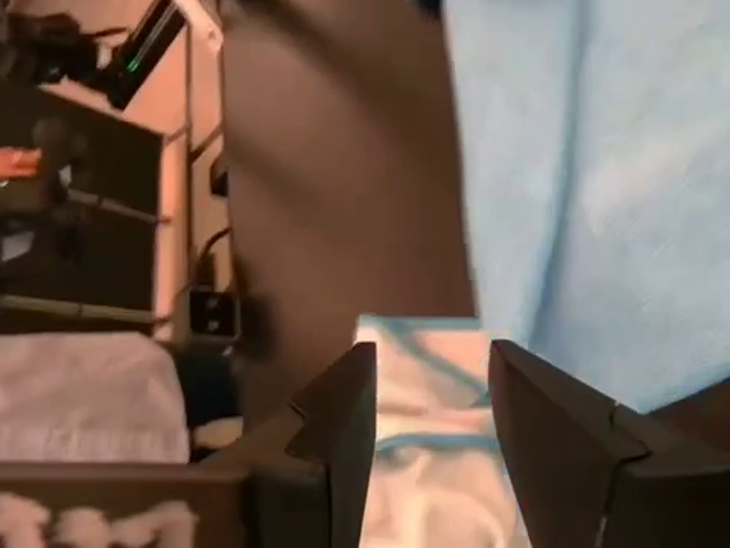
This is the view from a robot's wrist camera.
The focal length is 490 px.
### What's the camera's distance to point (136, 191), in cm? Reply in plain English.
It's about 252.0 cm away.

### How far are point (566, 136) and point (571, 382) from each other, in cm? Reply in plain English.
It comes to 18.3 cm.

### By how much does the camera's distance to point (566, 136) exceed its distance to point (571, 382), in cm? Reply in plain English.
Depth difference is 15.1 cm.

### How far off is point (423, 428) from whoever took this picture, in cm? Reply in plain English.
Depth: 21.6 cm.

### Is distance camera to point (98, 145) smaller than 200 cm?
no

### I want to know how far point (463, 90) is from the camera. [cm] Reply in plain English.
Point (463, 90) sits about 27.9 cm away.

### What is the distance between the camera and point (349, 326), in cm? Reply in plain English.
Depth: 31.8 cm.

